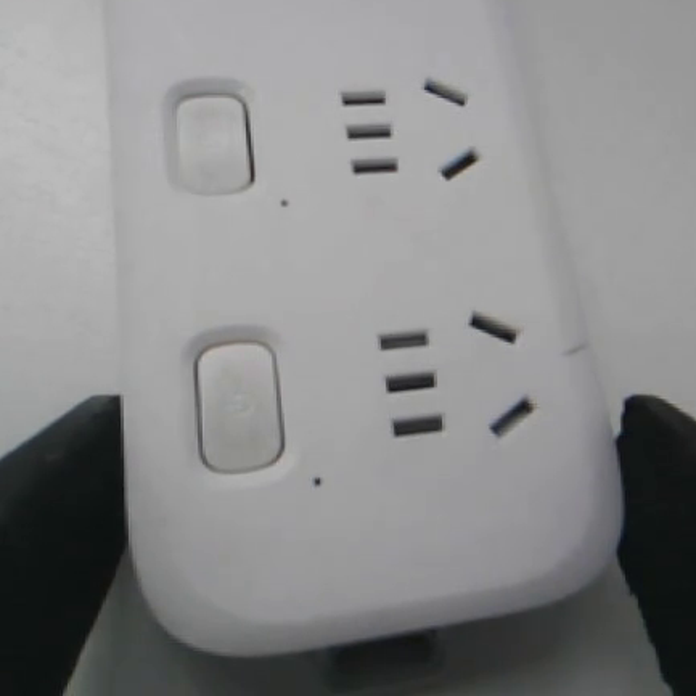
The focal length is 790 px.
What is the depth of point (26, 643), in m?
0.088
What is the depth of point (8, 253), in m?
0.141
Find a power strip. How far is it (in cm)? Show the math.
Position in the image: (370, 454)
Endpoints: (122, 292), (566, 273)
Size in pixels = √((566 − 122)² + (292 − 273)²) = 444 px
True size ≈ 6.7 cm
Depth = focal length × true size ÷ size in pixels = 790 × 6.7 ÷ 444 = 11.9 cm
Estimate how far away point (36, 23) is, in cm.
15.7
